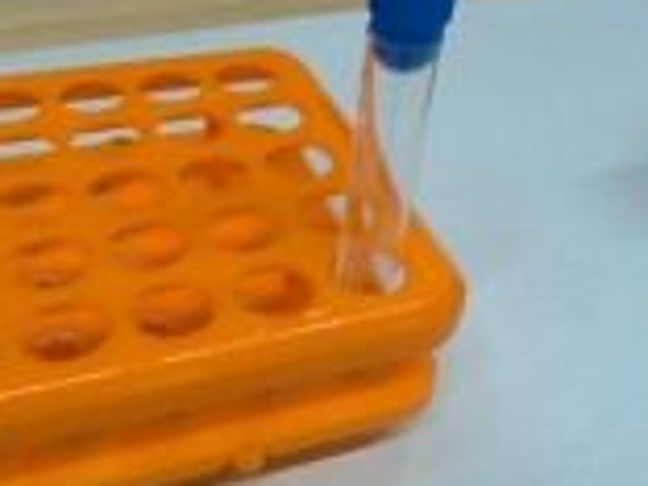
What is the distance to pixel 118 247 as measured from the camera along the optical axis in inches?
8.22

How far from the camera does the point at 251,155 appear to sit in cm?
23.8

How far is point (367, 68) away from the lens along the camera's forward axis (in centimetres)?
17.5

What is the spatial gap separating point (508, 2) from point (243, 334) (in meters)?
0.307

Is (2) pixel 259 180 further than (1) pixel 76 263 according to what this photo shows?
Yes

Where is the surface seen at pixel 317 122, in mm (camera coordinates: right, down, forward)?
(-2, -33, 252)

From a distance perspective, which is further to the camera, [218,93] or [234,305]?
[218,93]

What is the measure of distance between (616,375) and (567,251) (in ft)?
0.177

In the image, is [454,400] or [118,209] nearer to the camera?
[118,209]

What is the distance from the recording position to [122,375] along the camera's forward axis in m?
0.177

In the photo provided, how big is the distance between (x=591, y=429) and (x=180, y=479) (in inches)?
4.30

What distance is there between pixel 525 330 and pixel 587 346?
0.018 metres

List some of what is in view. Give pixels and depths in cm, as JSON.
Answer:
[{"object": "tube", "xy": [396, 118], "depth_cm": 17.8}]

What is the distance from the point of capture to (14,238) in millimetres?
204

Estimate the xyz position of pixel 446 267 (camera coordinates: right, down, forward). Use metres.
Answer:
(0.028, 0.006, 0.208)

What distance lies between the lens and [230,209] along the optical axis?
219mm

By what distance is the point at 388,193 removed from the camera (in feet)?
0.617

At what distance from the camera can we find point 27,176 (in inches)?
8.80
